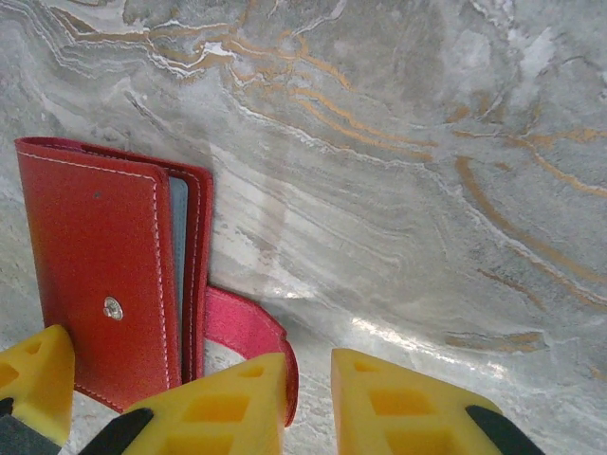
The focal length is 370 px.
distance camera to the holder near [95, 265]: 4.9in
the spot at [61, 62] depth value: 5.3in
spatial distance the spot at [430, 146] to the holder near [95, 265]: 4.4in
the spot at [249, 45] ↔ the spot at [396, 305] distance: 3.4in
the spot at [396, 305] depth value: 4.2in
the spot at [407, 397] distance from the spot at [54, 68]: 6.3in
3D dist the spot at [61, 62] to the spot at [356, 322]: 5.5in
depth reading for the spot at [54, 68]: 5.4in
